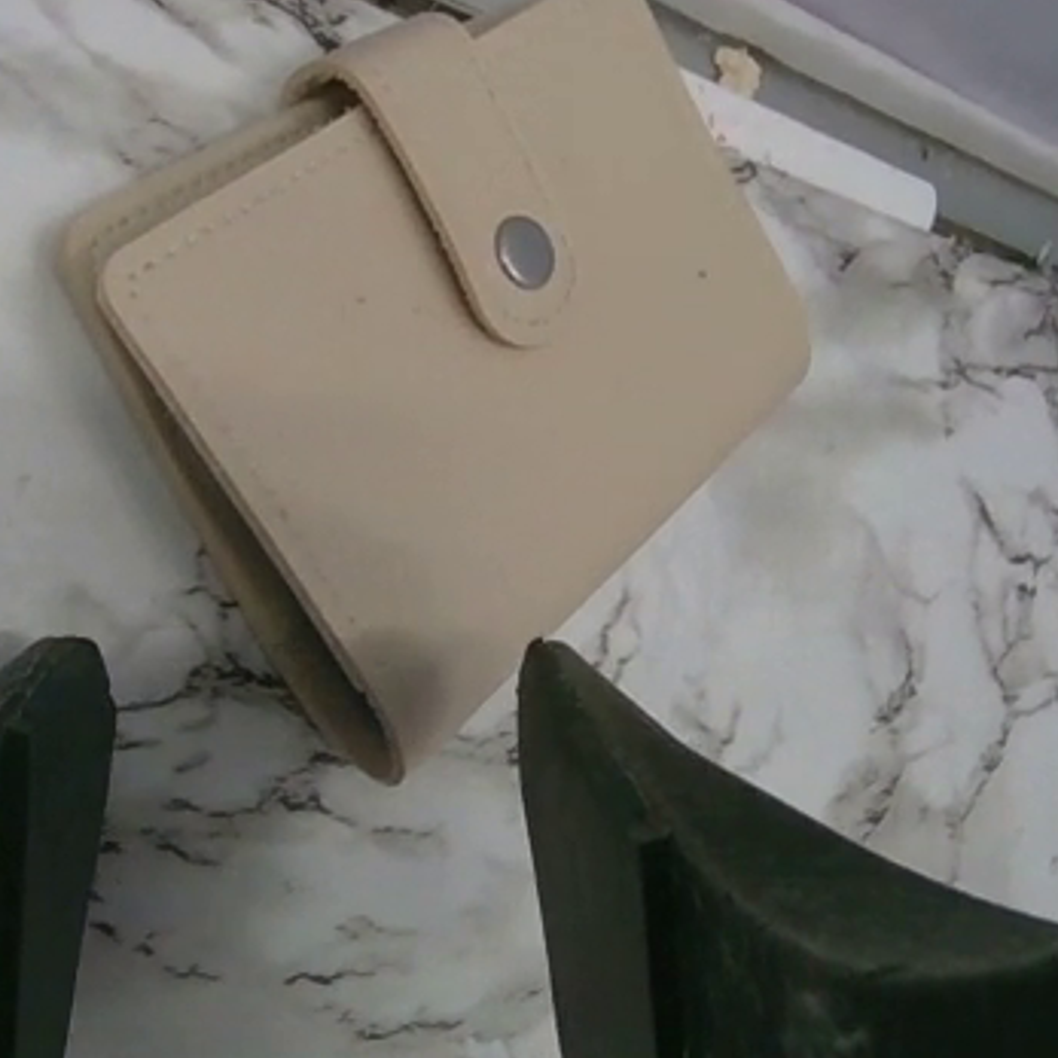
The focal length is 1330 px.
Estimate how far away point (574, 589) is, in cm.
17.9
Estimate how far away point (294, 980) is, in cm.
16.7
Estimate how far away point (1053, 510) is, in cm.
28.9
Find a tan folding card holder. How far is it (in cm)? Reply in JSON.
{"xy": [437, 306], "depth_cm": 17.0}
